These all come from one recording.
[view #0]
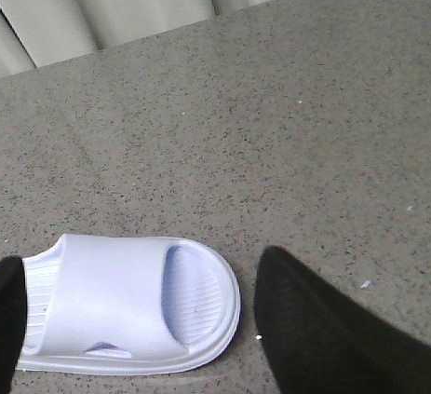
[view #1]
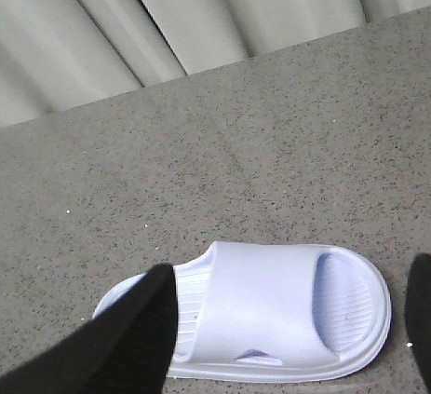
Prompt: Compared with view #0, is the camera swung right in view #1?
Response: no

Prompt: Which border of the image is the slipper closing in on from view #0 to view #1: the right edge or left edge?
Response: right edge

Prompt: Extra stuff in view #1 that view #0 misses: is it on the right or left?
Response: left

